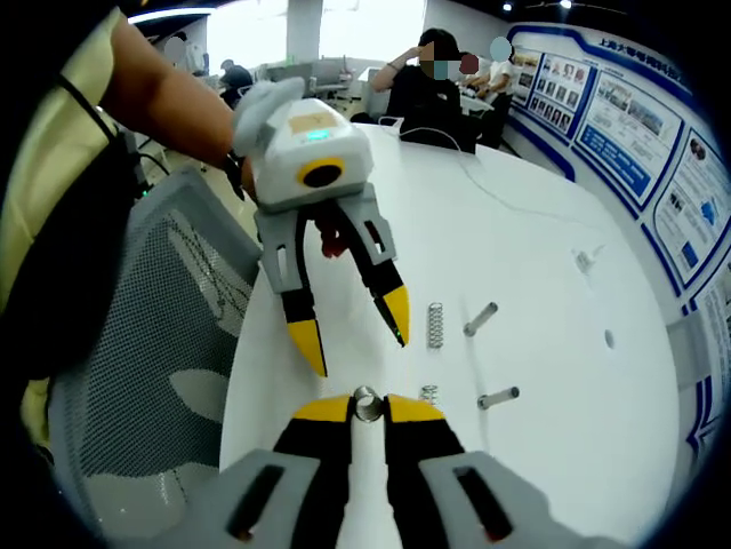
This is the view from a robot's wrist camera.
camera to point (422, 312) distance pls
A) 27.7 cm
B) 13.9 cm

A)

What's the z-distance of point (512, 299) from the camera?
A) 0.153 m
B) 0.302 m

B)

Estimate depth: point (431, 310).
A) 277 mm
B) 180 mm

A)

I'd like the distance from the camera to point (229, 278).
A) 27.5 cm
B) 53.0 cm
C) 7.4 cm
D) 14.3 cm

A)

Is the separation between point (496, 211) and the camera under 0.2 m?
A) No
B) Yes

A)

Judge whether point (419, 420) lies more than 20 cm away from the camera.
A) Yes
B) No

B)

